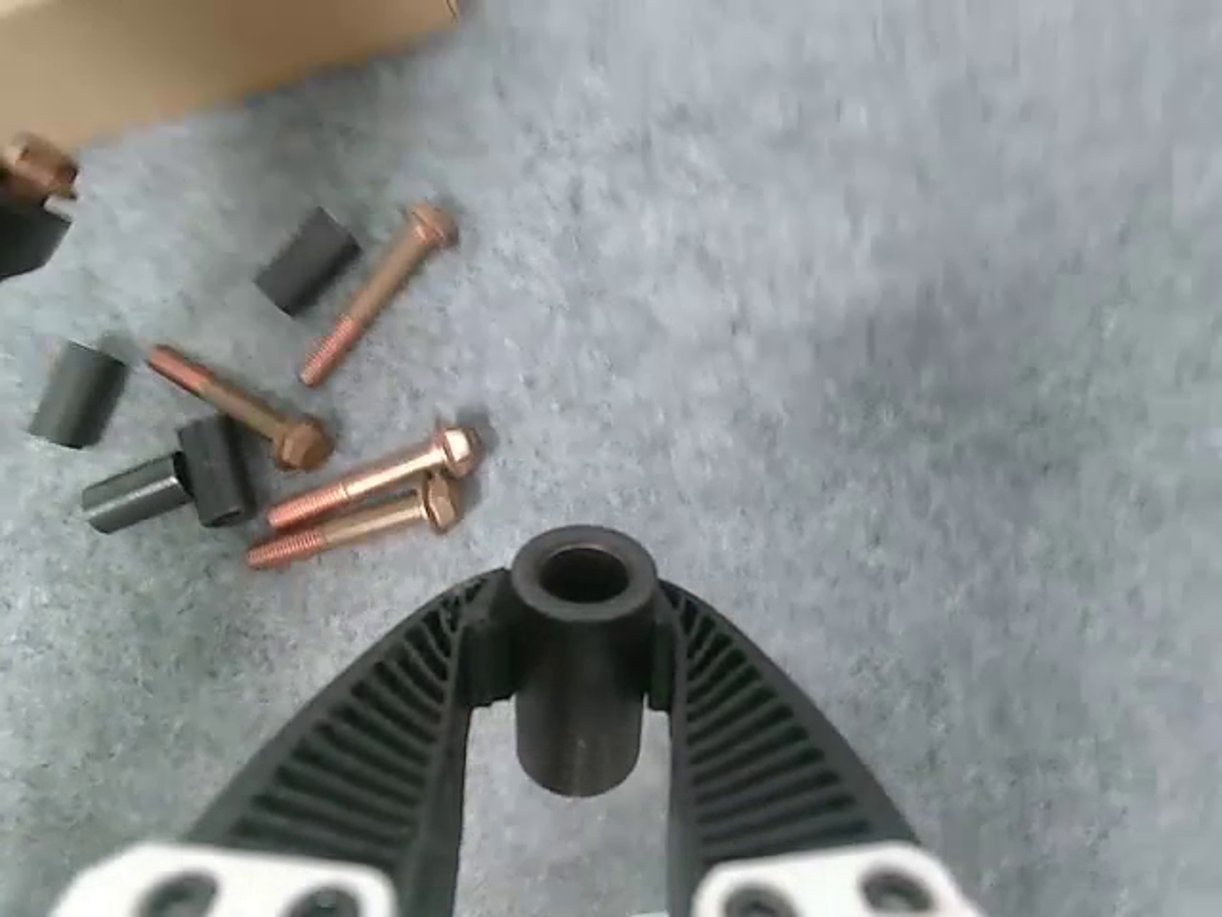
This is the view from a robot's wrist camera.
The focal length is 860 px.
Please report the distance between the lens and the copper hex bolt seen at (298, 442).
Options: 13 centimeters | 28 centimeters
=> 28 centimeters
